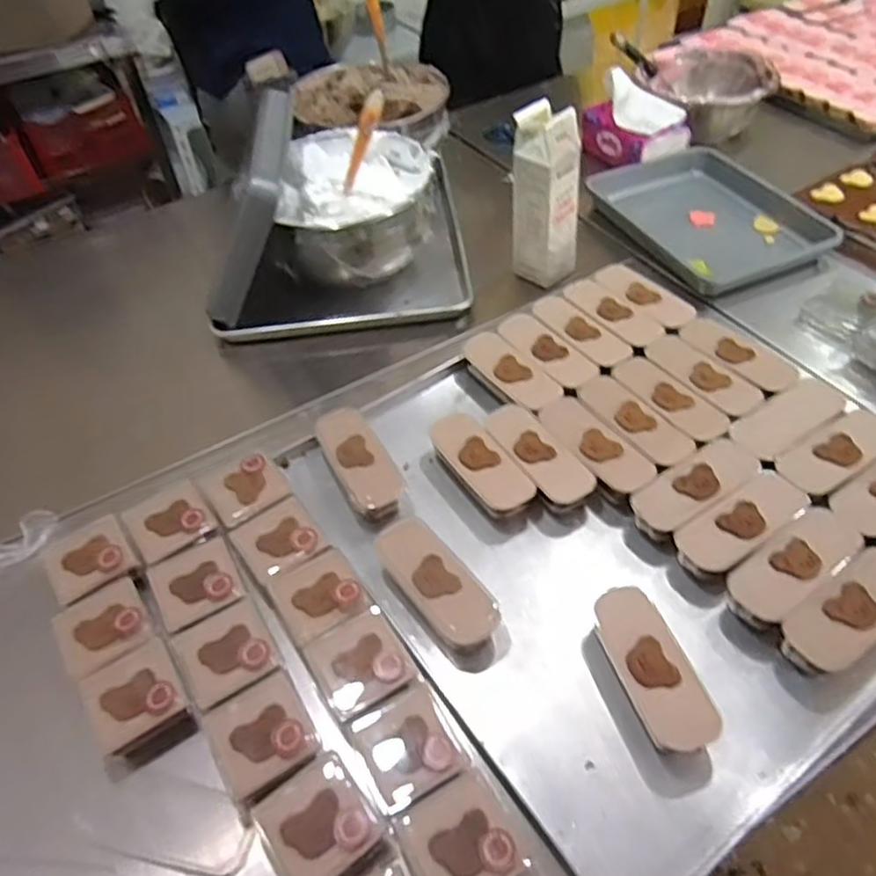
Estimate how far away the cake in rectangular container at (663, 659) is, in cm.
64.6
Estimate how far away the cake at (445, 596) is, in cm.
71.5
